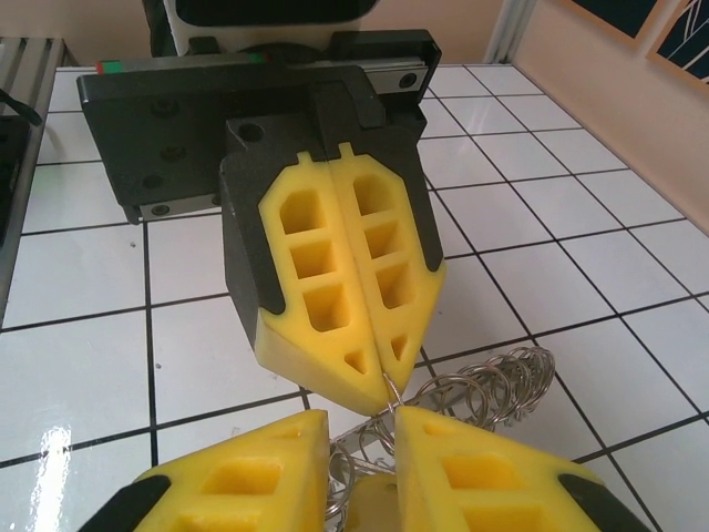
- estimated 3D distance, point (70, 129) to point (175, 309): 28 cm
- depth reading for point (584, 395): 34 cm
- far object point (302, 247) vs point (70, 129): point (70, 129)
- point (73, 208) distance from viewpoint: 40 cm
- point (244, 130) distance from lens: 11 cm
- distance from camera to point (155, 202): 13 cm
